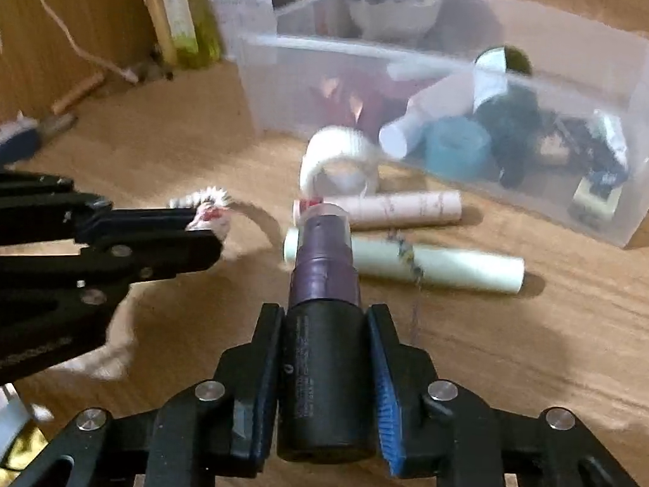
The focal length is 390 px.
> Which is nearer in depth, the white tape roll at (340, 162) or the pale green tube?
the pale green tube
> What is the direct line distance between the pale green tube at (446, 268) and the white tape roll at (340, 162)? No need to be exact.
around 7 centimetres
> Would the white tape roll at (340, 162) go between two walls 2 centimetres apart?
no
